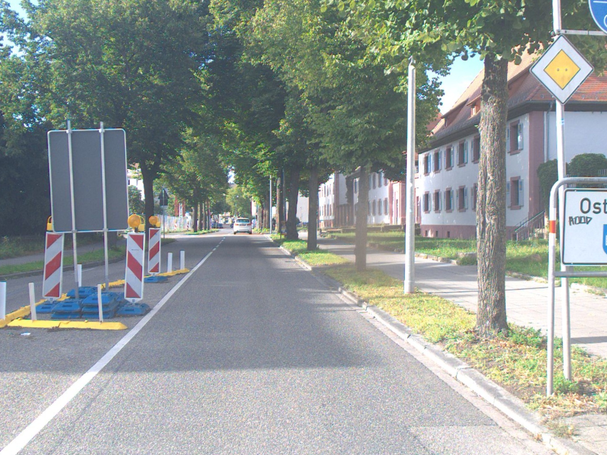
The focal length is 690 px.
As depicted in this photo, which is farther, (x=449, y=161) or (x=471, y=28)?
(x=449, y=161)

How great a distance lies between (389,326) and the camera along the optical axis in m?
9.96

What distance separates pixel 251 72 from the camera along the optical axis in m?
35.1

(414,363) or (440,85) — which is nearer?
(414,363)

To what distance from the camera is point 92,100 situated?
25.6m

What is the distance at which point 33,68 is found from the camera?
26.4 meters

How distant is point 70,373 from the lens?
6.76 metres

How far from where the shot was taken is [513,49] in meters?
7.36

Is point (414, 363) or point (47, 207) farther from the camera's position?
point (47, 207)

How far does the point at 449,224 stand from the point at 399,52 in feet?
144

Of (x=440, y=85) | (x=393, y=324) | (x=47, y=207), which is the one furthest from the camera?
(x=47, y=207)

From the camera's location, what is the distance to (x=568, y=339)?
25.3 ft

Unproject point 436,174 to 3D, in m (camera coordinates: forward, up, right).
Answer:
(54.63, 4.03, 10.48)

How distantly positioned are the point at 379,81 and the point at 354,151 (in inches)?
83.4

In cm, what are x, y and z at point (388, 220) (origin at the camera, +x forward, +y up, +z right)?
(7245, 68, 896)

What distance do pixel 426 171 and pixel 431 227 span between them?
4.79 m

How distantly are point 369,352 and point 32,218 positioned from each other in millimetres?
33966

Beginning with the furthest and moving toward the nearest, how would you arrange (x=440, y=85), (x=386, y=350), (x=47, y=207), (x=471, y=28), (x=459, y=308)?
1. (x=47, y=207)
2. (x=440, y=85)
3. (x=459, y=308)
4. (x=386, y=350)
5. (x=471, y=28)

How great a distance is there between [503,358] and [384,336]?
7.84ft

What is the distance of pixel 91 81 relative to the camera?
82.7ft

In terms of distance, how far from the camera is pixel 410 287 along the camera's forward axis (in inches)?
523

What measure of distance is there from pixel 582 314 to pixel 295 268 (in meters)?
12.3

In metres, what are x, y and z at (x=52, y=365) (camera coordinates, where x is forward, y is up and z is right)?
(7.17, -1.38, -2.63)
